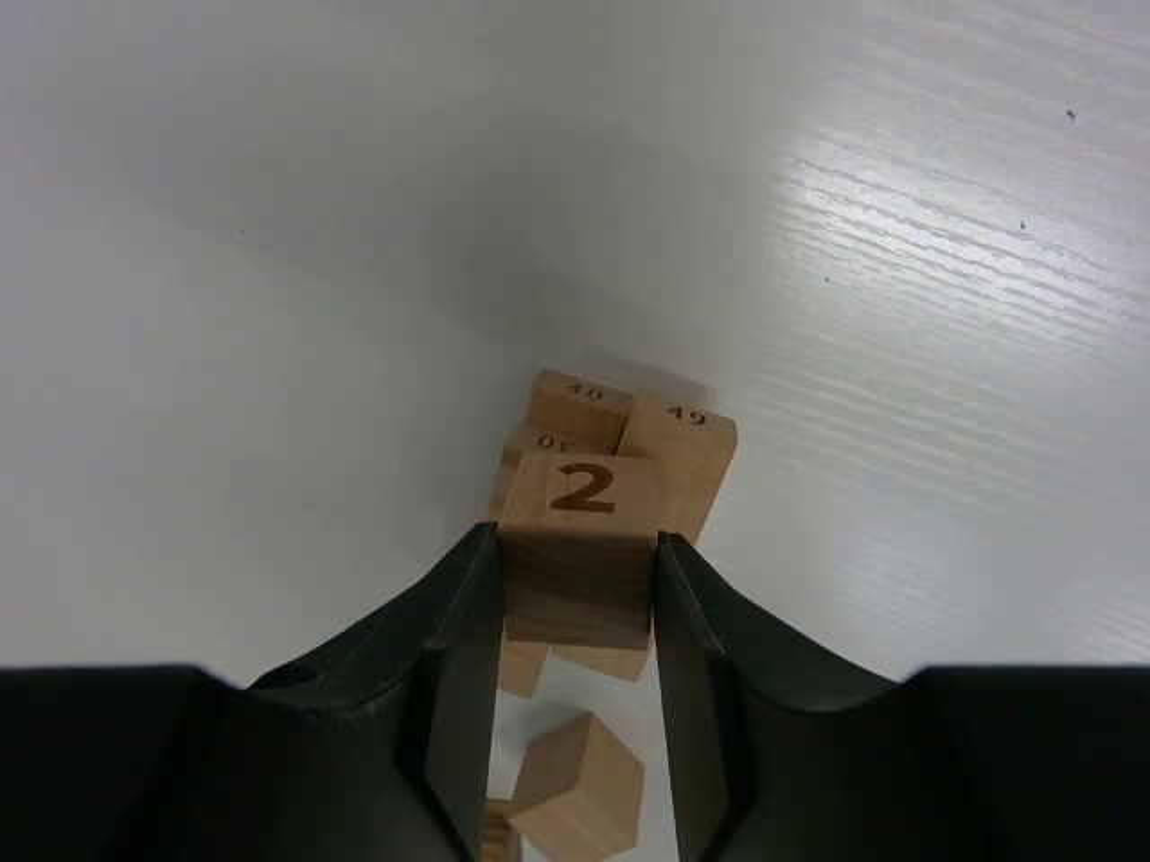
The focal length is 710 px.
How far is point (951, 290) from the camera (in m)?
0.161
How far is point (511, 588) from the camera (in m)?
0.139
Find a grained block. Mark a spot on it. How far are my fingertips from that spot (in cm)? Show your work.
Where the fingertips would meet: pixel (574, 542), depth ≈ 14.9 cm
Grained block: pixel (581, 516), depth ≈ 13.6 cm
Forward = object depth − fingertip depth = 13.6 − 14.9 = -1.3 cm
Right of the fingertips ≈ 0.1 cm
Down from the fingertips ≈ -0.7 cm
Total distance = √(forward² + right² + down²) = √((-1.3)² + 0.1² + (-0.7)²) = 1.5 cm
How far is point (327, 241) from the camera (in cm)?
18.1
